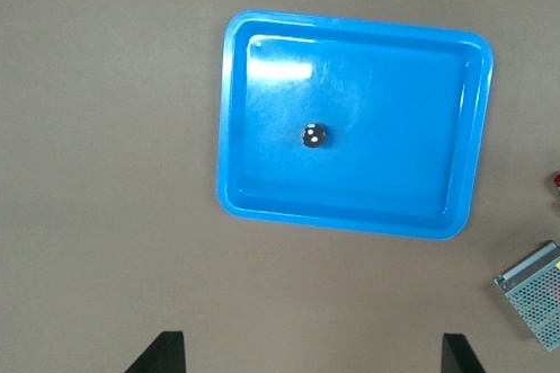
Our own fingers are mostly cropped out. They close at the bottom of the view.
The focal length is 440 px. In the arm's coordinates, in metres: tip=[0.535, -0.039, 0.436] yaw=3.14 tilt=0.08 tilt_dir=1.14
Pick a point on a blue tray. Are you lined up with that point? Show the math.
Blue tray: at (347, 222)
Where the gripper would land: (343, 186)
Gap right in the image: about 0.004 m
Gap up in the image: about -0.044 m
Image right, in the arm's axes = (cos(yaw), sin(yaw)) = (cos(3.14), sin(3.14)) = (-1.000, 0.002)
Image up, in the arm's axes = (-sin(yaw), cos(yaw)) = (-0.002, -1.000)
Move = gap right * image right + gap up * image up = 0.004 * (-1.000, 0.002) + (-0.044) * (-0.002, -1.000) = (-0.004, 0.044) m
Goal = tip + move = (0.535, -0.039) + (-0.004, 0.044) = (0.531, 0.005) m
Length of the move = sqrt((-0.004)^2 + 0.044^2) = 0.044 m
Lined up (within 0.02 m)? 0.044 >= 0.02, so no
